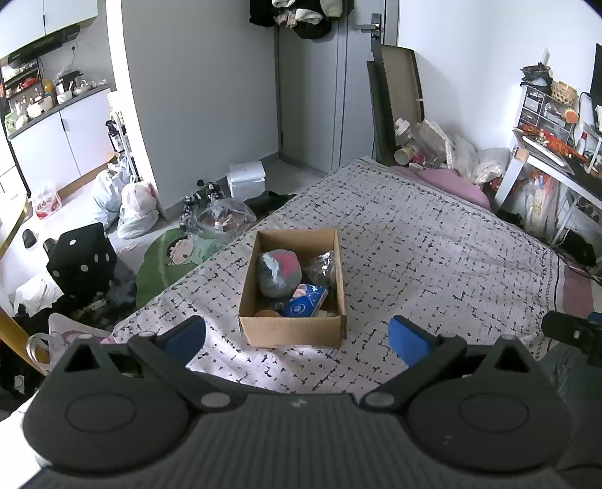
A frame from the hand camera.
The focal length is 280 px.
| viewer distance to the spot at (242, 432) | 0.05 meters |
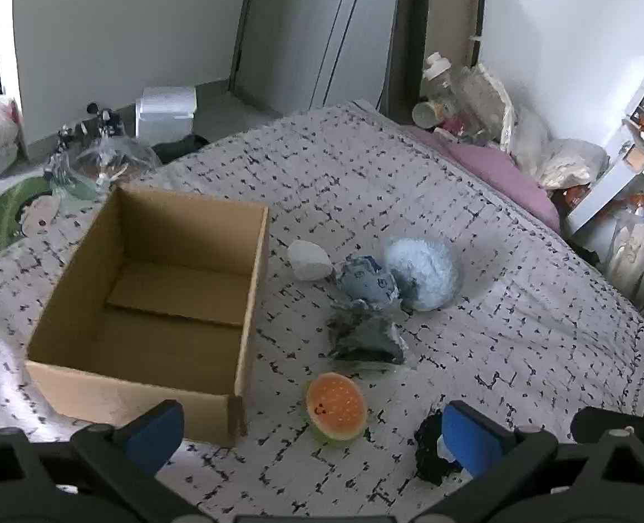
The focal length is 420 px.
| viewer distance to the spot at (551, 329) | 0.47 meters |
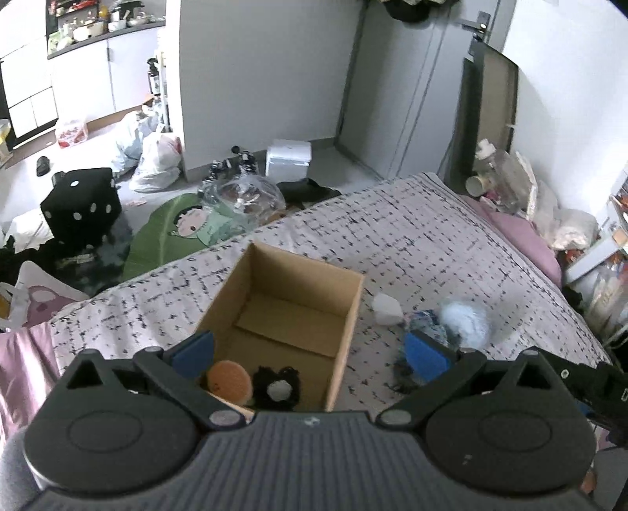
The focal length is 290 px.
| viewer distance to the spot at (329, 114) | 1.53 meters |
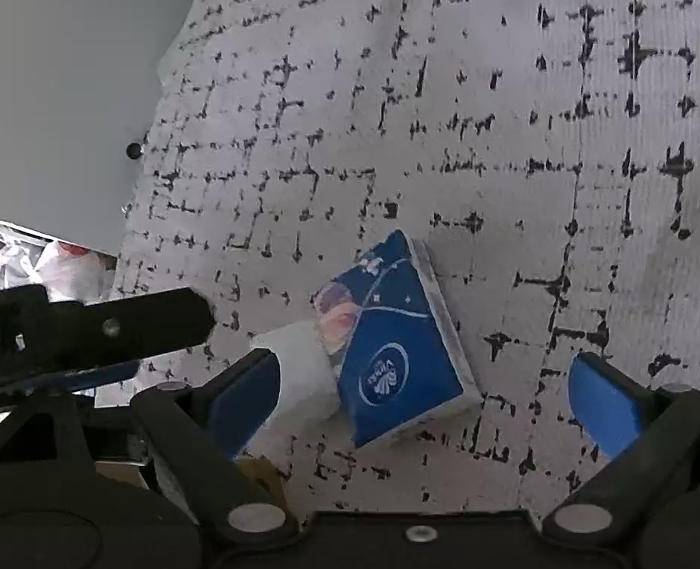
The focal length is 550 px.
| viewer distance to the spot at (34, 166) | 1.12 meters |
